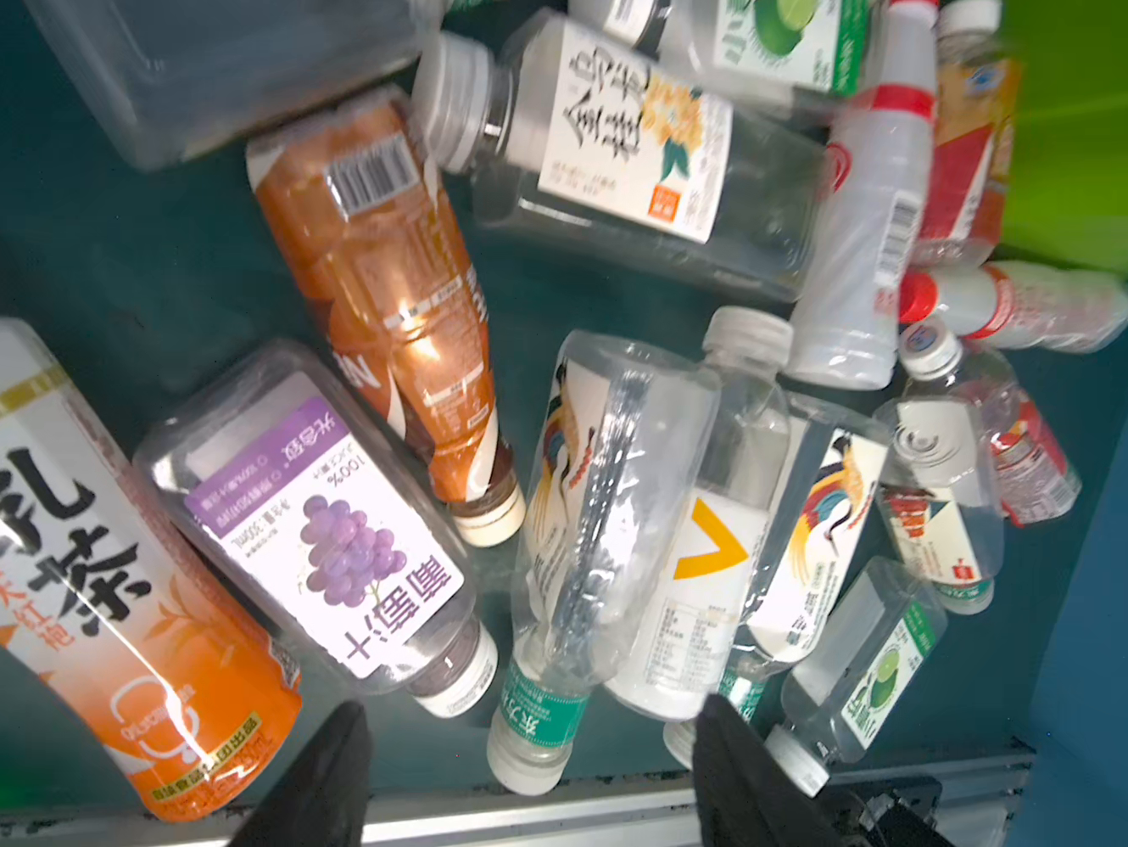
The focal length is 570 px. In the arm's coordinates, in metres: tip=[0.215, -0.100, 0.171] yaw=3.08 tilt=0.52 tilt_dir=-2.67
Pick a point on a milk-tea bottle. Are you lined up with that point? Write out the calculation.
Milk-tea bottle: at (18, 541)
Where the gripper would land: (369, 463)
Gap right in the picture ≈ -0.093 m
Gap up in the picture ≈ 0.000 m
Picture right, in the arm's axes = (cos(yaw), sin(yaw)) = (cos(3.08), sin(3.08)) = (-0.998, 0.062)
Picture up, in the arm's axes = (-sin(yaw), cos(yaw)) = (-0.062, -0.998)
Move = gap right × picture right + gap up × picture up = -0.093 × (-0.998, 0.062) + 0.000 × (-0.062, -0.998) = (0.093, -0.006) m
New position = tip + move = (0.215, -0.100) + (0.093, -0.006) = (0.308, -0.106) m
Length of the move = √(0.093² + (-0.006)²) = 0.093 m
Lined up (within 0.02 m)? 0.093 ≥ 0.02, so no
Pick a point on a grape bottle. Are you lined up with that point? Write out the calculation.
Grape bottle: at (326, 532)
Where the gripper would land: (369, 463)
Gap right in the picture ≈ -0.016 m
Gap up in the picture ≈ -0.022 m
Picture right, in the arm's axes = (cos(yaw), sin(yaw)) = (cos(3.08), sin(3.08)) = (-0.998, 0.062)
Picture up, in the arm's axes = (-sin(yaw), cos(yaw)) = (-0.062, -0.998)
Move = gap right × picture right + gap up × picture up = -0.016 × (-0.998, 0.062) + (-0.022) × (-0.062, -0.998) = (0.017, 0.021) m
New position = tip + move = (0.215, -0.100) + (0.017, 0.021) = (0.232, -0.079) m
Length of the move = √(0.017² + 0.021²) = 0.027 m
Lined up (within 0.02 m)? 0.027 ≥ 0.02, so no
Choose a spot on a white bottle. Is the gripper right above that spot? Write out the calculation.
White bottle: at (696, 568)
Where the gripper would land: (369, 463)
Gap right in the picture ≈ 0.139 m
Gap up in the picture ≈ -0.064 m
Picture right, in the arm's axes = (cos(yaw), sin(yaw)) = (cos(3.08), sin(3.08)) = (-0.998, 0.062)
Picture up, in the arm's axes = (-sin(yaw), cos(yaw)) = (-0.062, -0.998)
Move = gap right × picture right + gap up × picture up = 0.139 × (-0.998, 0.062) + (-0.064) × (-0.062, -0.998) = (-0.135, 0.072) m
New position = tip + move = (0.215, -0.100) + (-0.135, 0.072) = (0.080, -0.028) m
Length of the move = √((-0.135)² + 0.072²) = 0.153 m
Lined up (within 0.02 m)? 0.153 ≥ 0.02, so no
